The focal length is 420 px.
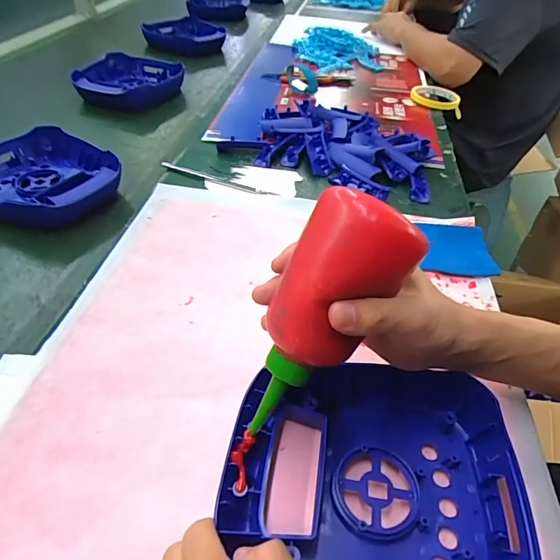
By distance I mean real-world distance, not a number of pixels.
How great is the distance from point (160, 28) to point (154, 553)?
1.138 m

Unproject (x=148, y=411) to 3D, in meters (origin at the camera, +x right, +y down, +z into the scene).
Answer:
(-0.100, 0.100, 0.316)

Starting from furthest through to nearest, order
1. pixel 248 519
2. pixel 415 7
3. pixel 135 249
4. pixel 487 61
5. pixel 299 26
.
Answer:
pixel 415 7 → pixel 299 26 → pixel 487 61 → pixel 135 249 → pixel 248 519

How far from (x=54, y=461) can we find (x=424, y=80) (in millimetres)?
968

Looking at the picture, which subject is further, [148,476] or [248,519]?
[148,476]

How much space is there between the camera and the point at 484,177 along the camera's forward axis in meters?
1.161

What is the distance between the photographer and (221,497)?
0.804 feet

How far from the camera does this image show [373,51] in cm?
101.4

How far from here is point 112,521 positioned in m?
0.262

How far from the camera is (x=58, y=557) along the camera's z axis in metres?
0.248

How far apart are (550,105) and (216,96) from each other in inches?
33.61

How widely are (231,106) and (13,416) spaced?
606 mm

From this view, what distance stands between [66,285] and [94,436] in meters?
0.180

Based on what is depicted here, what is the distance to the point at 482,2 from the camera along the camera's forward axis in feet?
2.773

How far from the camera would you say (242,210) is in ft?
1.694

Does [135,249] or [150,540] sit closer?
[150,540]

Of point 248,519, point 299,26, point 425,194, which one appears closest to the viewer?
point 248,519

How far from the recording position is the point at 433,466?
0.290 metres

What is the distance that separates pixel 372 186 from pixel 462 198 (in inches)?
5.11

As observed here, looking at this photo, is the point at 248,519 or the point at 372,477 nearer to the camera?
the point at 248,519

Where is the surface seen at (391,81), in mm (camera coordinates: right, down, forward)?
(239, -424, 892)

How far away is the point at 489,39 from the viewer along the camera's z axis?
2.820ft

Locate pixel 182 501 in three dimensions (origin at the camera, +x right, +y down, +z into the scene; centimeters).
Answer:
(-6.3, 14.4, 27.1)
